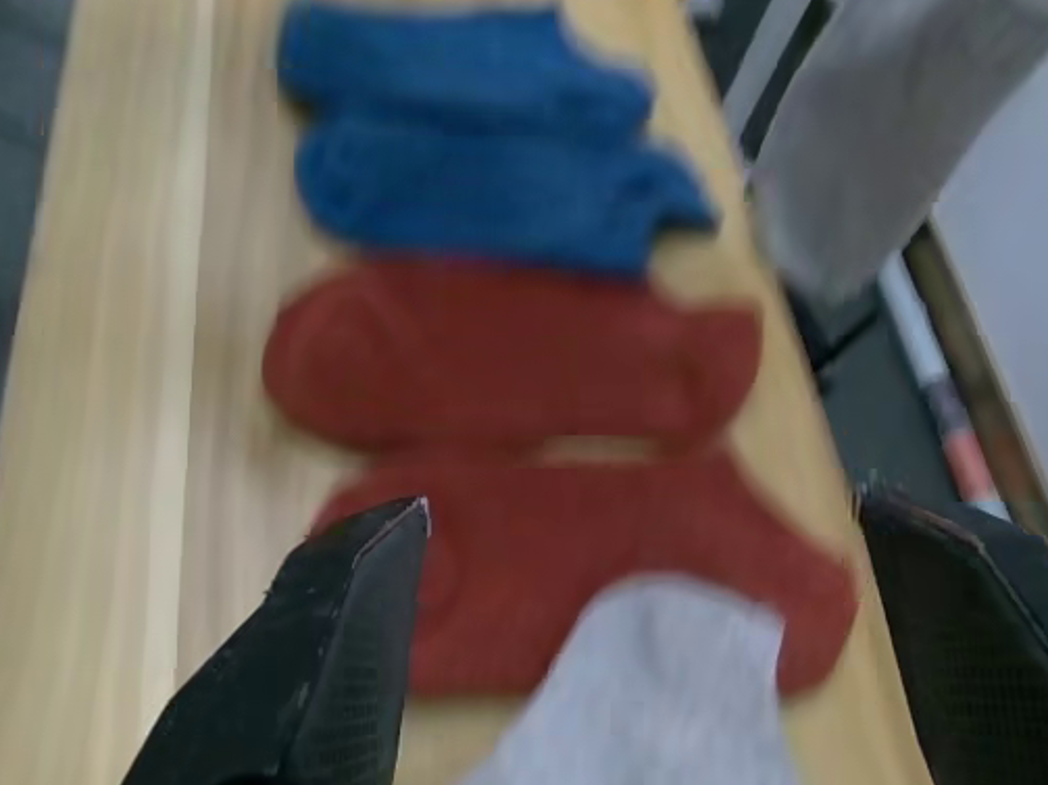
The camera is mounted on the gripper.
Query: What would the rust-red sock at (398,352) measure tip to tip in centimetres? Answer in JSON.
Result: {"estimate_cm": 18.3}
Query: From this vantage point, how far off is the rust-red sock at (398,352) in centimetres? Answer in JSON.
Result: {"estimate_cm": 27.4}
